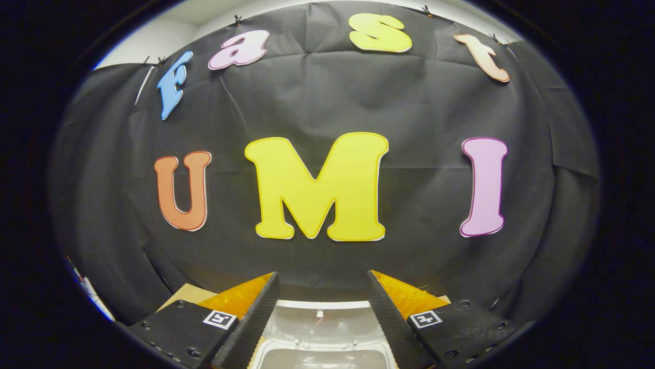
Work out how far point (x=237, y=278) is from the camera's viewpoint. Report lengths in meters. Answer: about 0.483 meters
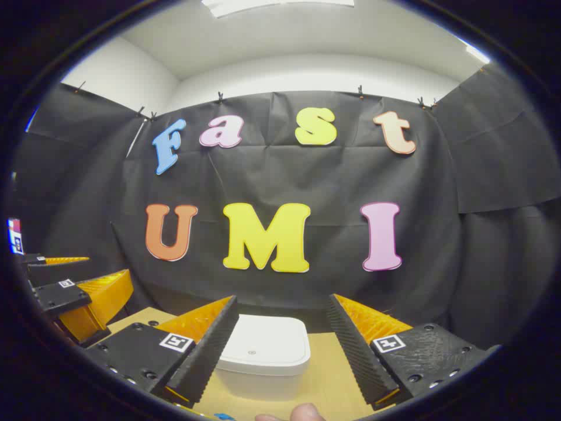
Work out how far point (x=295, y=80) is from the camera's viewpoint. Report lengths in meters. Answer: about 0.937 meters
